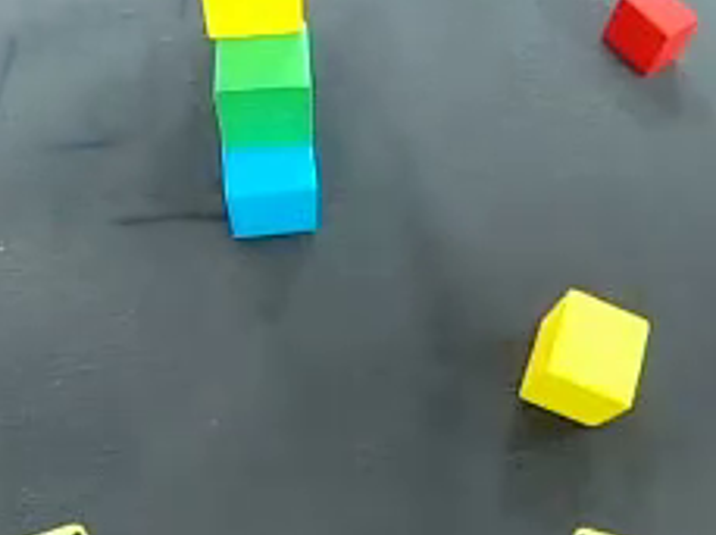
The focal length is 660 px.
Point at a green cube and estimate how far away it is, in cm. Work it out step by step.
Location: (257, 73)
Opposite edges: (217, 94), (311, 85)
Apparent span = sqrt((311 - 217)^2 + (94 - 85)^2) = 94 px
Physical span ≈ 2.8 cm
Depth = focal length * physical span / apparent span = 660 * 2.8 / 94 = 19.7 cm
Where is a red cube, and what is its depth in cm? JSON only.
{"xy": [648, 32], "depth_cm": 25.8}
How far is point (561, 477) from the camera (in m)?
0.207
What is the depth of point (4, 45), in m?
0.277
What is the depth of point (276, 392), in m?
0.217
